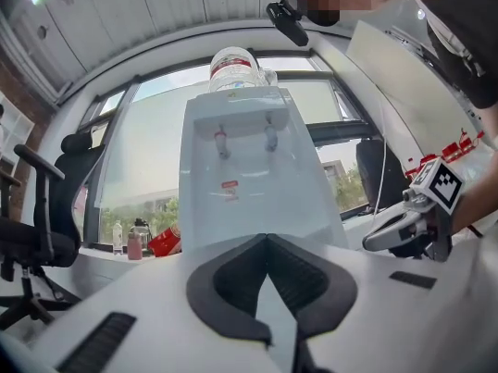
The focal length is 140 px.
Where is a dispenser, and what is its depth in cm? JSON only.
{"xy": [246, 181], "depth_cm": 27.2}
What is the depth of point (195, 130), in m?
0.30
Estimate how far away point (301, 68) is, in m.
1.56
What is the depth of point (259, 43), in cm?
148.8
